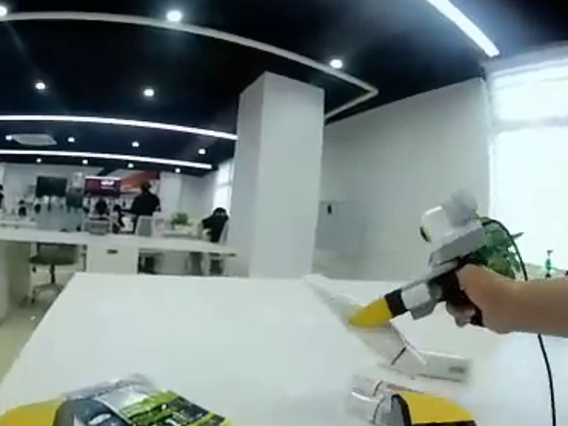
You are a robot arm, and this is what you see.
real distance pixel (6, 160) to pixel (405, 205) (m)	6.14
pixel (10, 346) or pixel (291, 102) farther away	pixel (291, 102)
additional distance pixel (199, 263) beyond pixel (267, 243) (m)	1.11
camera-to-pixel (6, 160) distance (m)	4.14
